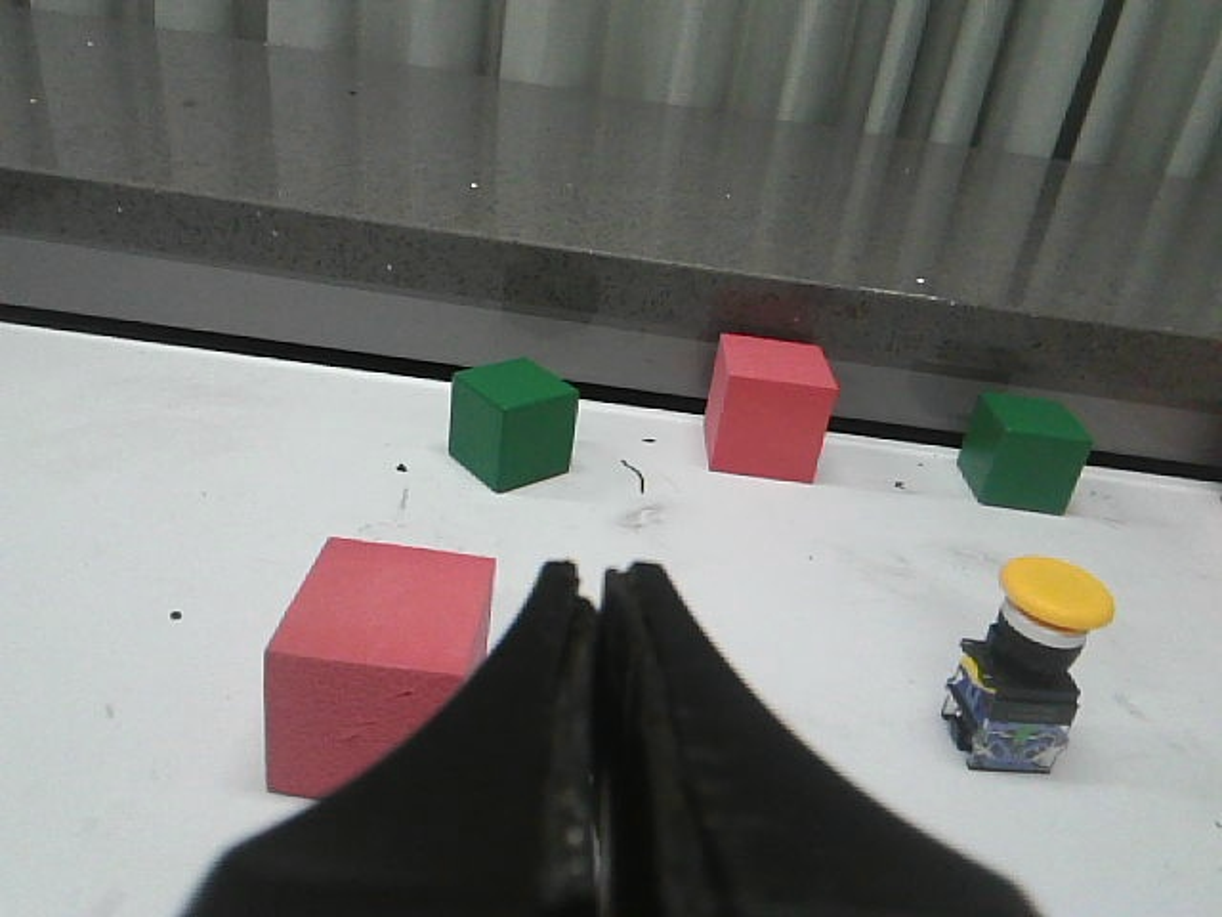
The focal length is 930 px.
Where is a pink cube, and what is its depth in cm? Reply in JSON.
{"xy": [774, 390], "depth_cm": 50.1}
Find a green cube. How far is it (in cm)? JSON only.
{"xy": [510, 409], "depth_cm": 45.7}
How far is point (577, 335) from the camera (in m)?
0.572
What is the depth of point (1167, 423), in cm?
57.9
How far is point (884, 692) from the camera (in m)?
0.383
